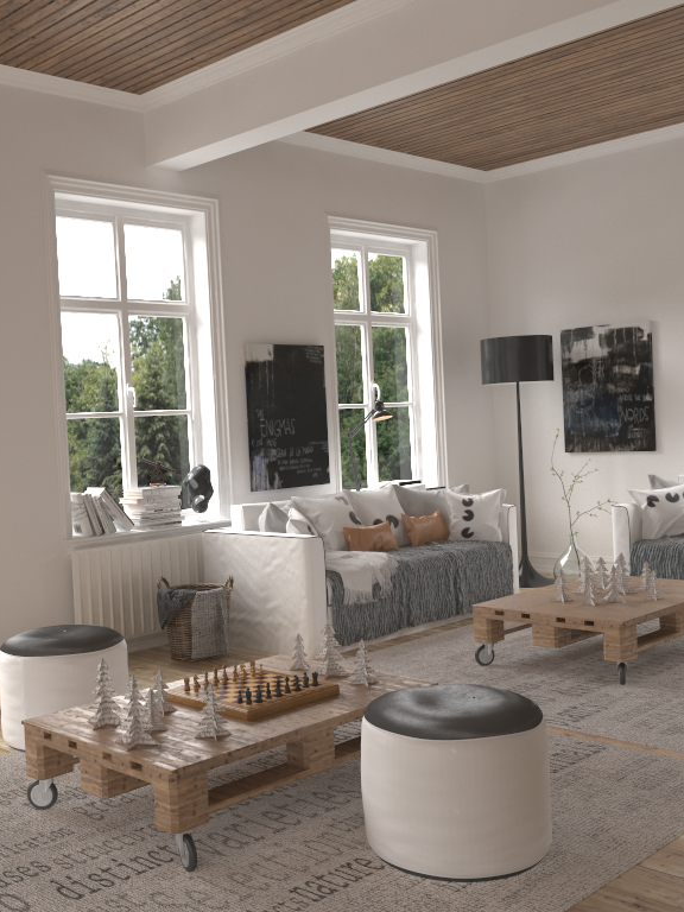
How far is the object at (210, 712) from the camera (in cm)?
314.9
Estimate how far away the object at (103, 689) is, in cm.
334.1
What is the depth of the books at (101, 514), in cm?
577.9
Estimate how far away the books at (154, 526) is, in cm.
606.2
